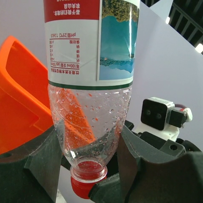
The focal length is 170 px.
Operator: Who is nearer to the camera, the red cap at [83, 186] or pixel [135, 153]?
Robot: Closer: pixel [135, 153]
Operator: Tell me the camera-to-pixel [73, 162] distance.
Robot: It's roughly 125 mm from the lens.
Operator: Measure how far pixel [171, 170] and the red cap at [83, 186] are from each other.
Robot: I get 110 mm.
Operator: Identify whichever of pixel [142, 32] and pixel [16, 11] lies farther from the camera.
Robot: It would be pixel [142, 32].
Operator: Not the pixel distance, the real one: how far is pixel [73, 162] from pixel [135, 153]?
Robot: About 64 mm, straight-line.
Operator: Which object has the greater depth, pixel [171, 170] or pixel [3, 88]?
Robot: The more distant is pixel [3, 88].
